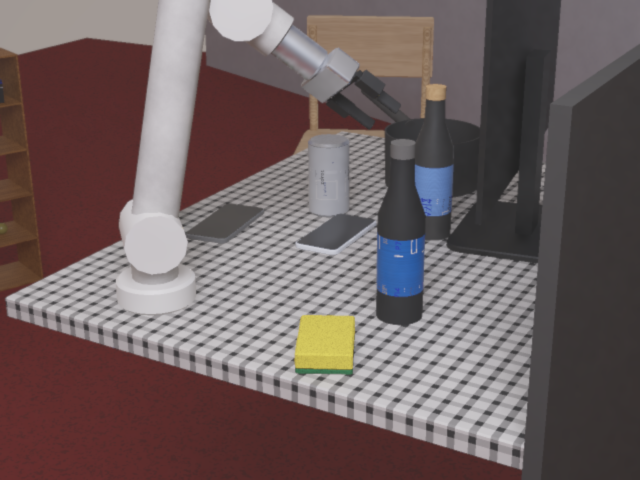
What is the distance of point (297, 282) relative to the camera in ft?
4.73

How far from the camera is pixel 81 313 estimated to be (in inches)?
53.38

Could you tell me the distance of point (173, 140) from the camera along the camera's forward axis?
1.29m

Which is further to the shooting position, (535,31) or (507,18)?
(535,31)

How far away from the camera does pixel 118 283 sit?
1362 mm

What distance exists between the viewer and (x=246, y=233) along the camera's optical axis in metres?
1.62

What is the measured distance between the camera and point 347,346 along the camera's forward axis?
47.57 inches

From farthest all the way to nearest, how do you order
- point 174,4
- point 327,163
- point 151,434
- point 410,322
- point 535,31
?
point 151,434 > point 327,163 > point 535,31 > point 410,322 > point 174,4

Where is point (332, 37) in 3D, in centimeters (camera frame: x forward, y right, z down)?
(347.2, 4.2, -67.5)

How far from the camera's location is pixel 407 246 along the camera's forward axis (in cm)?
127.7

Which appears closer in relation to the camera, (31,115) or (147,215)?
(147,215)

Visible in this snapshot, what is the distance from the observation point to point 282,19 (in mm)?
1310

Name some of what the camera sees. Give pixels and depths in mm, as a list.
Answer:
- can (328, 175): 1648 mm
- bottle (435, 165): 1537 mm

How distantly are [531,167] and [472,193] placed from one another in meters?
0.25

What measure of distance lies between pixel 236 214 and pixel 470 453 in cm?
69.7

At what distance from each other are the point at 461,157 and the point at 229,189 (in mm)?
403

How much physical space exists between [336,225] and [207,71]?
507.7 cm

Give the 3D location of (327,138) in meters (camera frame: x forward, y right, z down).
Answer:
(1.665, 0.012, -0.162)
